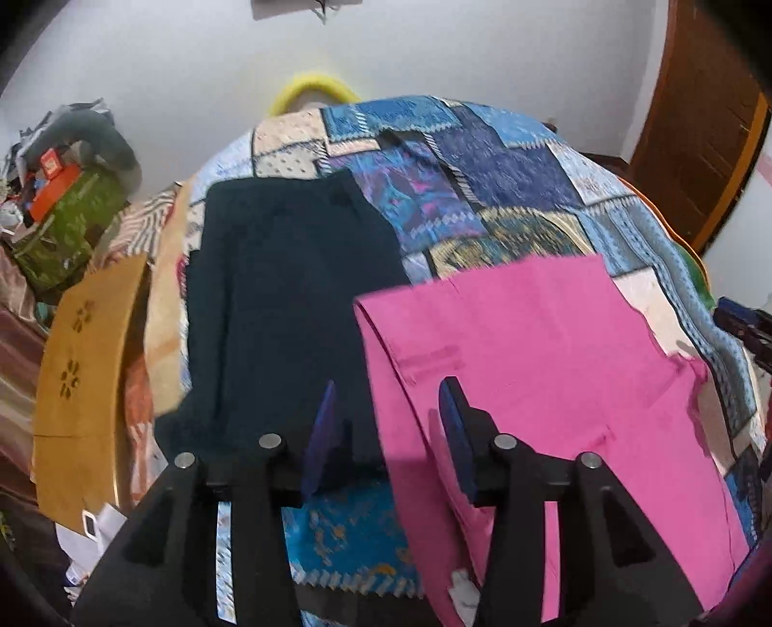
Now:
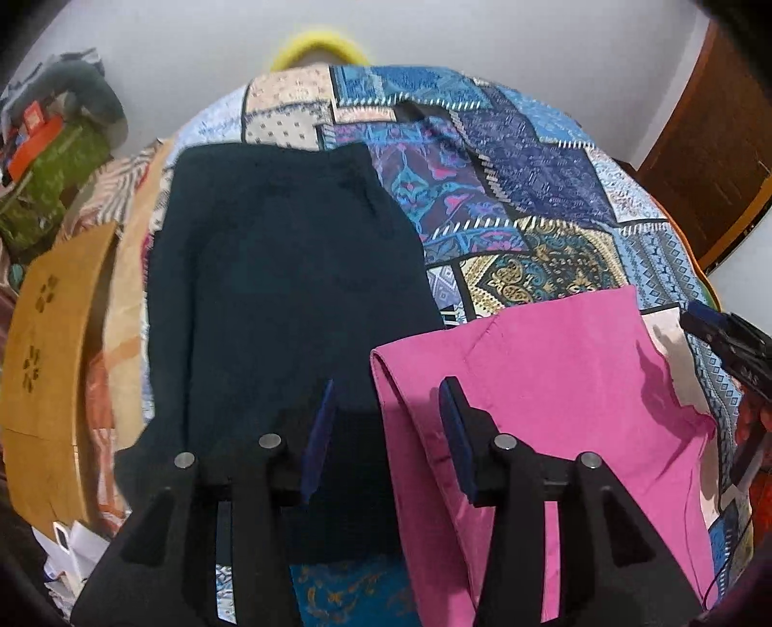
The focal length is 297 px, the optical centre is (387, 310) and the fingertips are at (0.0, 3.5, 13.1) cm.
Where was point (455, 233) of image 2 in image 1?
[426, 228]
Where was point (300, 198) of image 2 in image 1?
[303, 215]
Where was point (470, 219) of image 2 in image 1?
[438, 216]
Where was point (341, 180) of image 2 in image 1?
[334, 200]
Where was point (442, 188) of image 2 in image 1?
[420, 198]
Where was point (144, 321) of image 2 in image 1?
[182, 322]
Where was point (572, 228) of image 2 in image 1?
[532, 213]
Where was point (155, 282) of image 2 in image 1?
[192, 290]
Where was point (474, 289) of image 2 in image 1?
[440, 266]
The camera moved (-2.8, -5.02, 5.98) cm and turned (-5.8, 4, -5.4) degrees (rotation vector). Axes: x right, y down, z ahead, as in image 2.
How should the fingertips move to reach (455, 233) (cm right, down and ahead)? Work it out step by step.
In image 1: (426, 228)
Lens distortion: small
Without the rotation = (426, 228) rotated by (5.8, -4, 5.4) degrees = (415, 199)
Disparity in x = 415 − 455 = -40 px
Pixels from centre = 415 − 387 = 28 px
Depth = (focal length × move right − pixels from centre × move ahead) / disparity = (297 × (-2.8) − 28 × 5.98) / (-40) = (-831.6 − 167.44) / (-40) = -999.04 / (-40) = 25.0 cm
Right of the camera ≈ 6.0 cm
Down from the camera ≈ -6.8 cm
From the fingertips = (right, down, depth) − fingertips = (6.0, -6.8, 25.0) − (0.0, 3.5, 13.1) = (6.0, -10.3, 11.9) cm
Between the fingers? no
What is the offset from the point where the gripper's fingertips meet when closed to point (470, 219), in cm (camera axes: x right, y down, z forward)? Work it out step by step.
In image 1: (438, 216)
Lens distortion: small
Without the rotation = (438, 216) rotated by (5.8, -4, 5.4) degrees = (429, 187)
Disparity in x = 429 − 470 = -41 px
Pixels from centre = 429 − 387 = 42 px
Depth = (focal length × move right − pixels from centre × move ahead) / disparity = (297 × (-2.8) − 42 × 5.98) / (-41) = (-831.6 − 251.16) / (-41) = -1082.76 / (-41) = 26.4 cm
Right of the camera ≈ 7.8 cm
Down from the camera ≈ -8.5 cm
From the fingertips = (right, down, depth) − fingertips = (7.8, -8.5, 26.4) − (0.0, 3.5, 13.1) = (7.8, -12.0, 13.3) cm
Between the fingers? no
